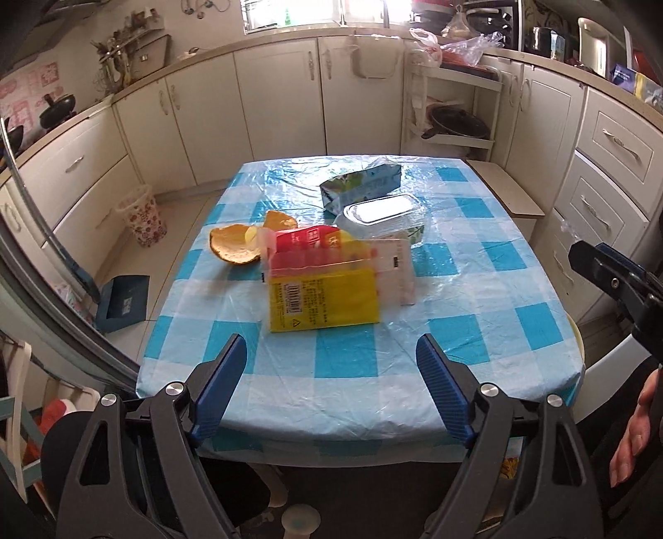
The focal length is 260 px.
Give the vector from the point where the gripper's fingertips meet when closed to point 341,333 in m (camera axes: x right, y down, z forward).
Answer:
(0.011, 0.026, 0.104)

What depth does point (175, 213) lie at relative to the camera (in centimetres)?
119.9

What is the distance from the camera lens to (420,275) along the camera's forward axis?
0.278 metres

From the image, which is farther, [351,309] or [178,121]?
[178,121]

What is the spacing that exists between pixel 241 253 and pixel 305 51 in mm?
1007

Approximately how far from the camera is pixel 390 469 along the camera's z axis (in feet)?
1.441

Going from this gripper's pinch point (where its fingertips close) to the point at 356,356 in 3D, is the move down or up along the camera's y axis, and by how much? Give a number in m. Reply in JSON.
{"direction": "down", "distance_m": 0.043}

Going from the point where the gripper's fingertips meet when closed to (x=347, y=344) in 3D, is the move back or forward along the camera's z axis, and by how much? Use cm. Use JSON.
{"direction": "forward", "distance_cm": 9.6}

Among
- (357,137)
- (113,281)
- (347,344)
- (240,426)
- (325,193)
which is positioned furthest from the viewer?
(357,137)

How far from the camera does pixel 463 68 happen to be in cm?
63.3

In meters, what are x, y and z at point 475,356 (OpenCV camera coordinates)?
(0.137, 0.082, 0.202)

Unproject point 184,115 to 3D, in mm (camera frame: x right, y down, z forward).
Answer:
(-709, -752, 927)

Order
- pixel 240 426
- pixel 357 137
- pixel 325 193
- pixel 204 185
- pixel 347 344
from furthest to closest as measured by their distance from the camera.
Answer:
pixel 204 185
pixel 357 137
pixel 325 193
pixel 347 344
pixel 240 426

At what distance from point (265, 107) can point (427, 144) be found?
0.736 m

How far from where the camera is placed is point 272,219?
1.055 feet

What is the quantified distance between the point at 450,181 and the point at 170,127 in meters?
1.288

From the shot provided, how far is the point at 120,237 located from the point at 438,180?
143.7 cm

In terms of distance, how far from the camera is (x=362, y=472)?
440 mm

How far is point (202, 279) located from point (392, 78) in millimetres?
1108

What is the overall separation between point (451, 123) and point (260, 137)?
2.873ft

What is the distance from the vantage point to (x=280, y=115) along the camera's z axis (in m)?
1.002

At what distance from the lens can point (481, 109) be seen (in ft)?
2.799

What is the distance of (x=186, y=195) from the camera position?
4.183 feet

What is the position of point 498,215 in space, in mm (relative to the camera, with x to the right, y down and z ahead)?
(277, -89, 346)

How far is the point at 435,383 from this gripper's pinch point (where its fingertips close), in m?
0.061
